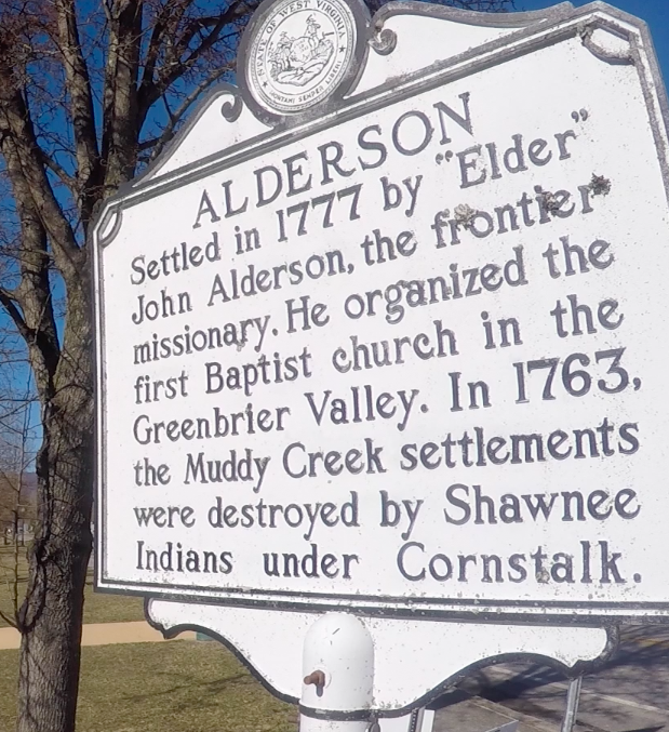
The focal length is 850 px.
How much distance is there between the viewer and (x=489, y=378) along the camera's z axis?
1580 millimetres

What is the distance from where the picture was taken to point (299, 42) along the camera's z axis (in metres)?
1.98

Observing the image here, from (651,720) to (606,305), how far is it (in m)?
8.86

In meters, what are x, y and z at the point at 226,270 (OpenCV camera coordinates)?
(-0.26, -0.23, 2.04)

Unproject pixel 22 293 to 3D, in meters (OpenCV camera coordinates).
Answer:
(-1.77, -0.41, 4.84)

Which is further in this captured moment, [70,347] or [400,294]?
[70,347]

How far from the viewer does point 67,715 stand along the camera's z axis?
4.22 meters

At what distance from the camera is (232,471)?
6.33ft

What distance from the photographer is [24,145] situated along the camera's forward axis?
453cm

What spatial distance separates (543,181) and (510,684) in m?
10.6

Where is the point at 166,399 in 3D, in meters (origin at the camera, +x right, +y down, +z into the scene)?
(-0.41, 0.08, 2.09)

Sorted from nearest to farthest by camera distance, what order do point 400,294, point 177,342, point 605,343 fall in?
1. point 605,343
2. point 400,294
3. point 177,342

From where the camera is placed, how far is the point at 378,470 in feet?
5.57

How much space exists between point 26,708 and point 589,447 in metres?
3.69

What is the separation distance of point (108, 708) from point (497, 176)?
8404 millimetres

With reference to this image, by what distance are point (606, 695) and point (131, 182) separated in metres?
9.89

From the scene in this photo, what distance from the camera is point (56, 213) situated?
4.45 m

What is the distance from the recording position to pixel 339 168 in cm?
187

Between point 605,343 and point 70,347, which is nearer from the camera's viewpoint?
point 605,343

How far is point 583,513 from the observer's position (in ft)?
4.74

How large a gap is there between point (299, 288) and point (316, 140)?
338 millimetres

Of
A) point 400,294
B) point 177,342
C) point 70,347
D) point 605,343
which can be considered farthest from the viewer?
point 70,347

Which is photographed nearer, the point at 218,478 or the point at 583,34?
the point at 583,34
